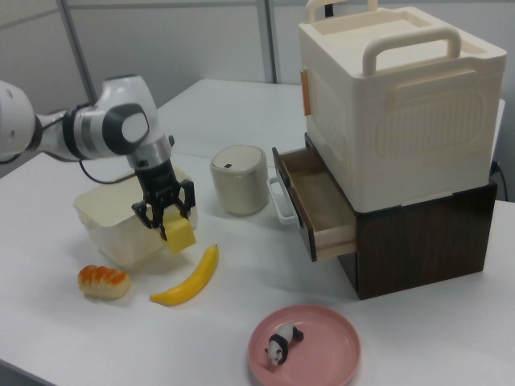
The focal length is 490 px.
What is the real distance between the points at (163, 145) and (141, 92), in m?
0.114
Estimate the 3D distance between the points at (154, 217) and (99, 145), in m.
0.246
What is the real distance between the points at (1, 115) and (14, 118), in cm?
1.8
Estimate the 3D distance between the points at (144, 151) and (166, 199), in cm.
12.9
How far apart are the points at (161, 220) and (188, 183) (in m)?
0.098
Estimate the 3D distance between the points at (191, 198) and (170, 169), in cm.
9.6
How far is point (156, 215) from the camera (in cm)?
102.9
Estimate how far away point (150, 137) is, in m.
0.943
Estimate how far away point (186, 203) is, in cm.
107.9
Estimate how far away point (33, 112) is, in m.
0.686
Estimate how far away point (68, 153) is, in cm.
88.7
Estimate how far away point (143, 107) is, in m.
0.919
